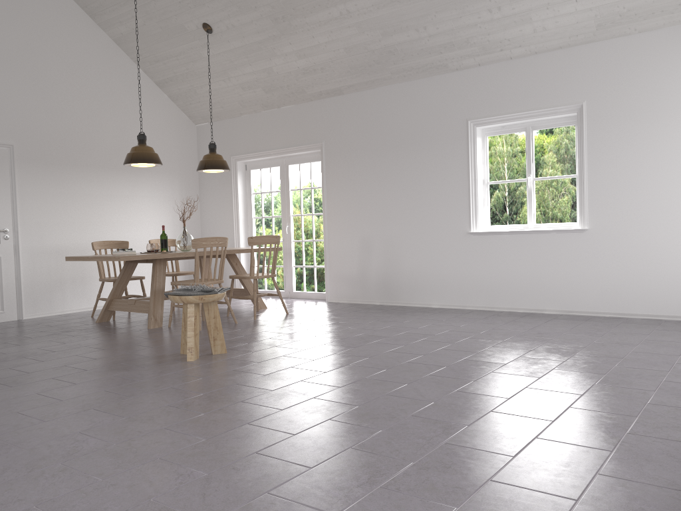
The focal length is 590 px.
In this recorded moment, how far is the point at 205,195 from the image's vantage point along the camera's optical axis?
9.07 meters

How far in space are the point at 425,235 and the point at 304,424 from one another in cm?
436

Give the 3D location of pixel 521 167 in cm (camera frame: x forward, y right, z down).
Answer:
(635, 195, -95)

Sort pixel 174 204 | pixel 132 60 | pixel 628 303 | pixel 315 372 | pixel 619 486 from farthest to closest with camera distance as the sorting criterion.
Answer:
1. pixel 174 204
2. pixel 132 60
3. pixel 628 303
4. pixel 315 372
5. pixel 619 486

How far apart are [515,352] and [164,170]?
20.3ft

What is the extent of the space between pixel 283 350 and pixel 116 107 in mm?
5129

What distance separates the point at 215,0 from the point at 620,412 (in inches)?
239

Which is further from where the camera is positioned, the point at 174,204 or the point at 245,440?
the point at 174,204

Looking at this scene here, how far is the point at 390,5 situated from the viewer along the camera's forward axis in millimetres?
6047

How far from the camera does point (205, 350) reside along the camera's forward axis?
184 inches

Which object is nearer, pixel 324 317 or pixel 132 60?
pixel 324 317

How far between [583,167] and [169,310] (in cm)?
507

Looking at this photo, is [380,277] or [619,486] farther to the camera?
[380,277]

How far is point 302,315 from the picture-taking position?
6570 millimetres

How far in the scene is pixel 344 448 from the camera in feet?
8.07

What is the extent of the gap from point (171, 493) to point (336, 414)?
1.02 metres

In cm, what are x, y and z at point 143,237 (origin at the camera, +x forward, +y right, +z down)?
(836, -278, -25)

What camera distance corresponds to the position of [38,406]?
3238mm

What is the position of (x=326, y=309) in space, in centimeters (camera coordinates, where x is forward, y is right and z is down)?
(696, -16, 64)

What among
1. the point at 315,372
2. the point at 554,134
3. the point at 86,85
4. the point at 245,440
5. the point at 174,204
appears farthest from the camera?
the point at 174,204

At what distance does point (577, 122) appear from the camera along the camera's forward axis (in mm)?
5822

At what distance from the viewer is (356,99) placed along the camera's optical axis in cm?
732

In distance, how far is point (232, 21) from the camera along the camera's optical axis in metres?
6.96
